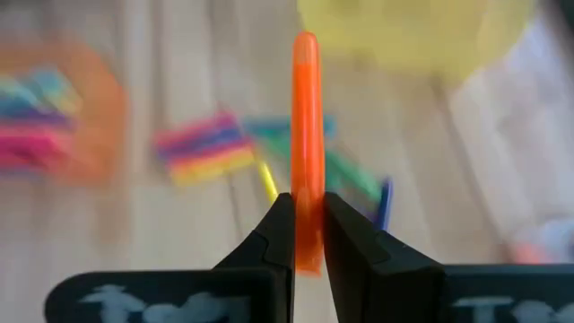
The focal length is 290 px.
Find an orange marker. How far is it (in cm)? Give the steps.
Pixel: (307, 108)
Opposite edges: (291, 153), (324, 153)
Size in the image = 324 - 291 = 33 px
Physical size ≈ 1.2 cm
Depth = focal length · physical size / size in the image = 290 · 1.2 / 33 = 10.5 cm
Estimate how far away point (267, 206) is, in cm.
26.4
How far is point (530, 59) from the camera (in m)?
0.277
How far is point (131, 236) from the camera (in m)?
0.268
